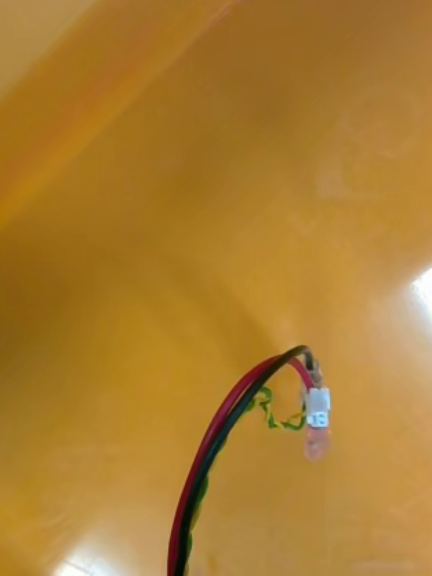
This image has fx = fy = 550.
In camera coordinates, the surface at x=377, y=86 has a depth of 0.149 m.
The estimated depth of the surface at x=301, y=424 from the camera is 0.167 m.
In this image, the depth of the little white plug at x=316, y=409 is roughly 0.166 m.
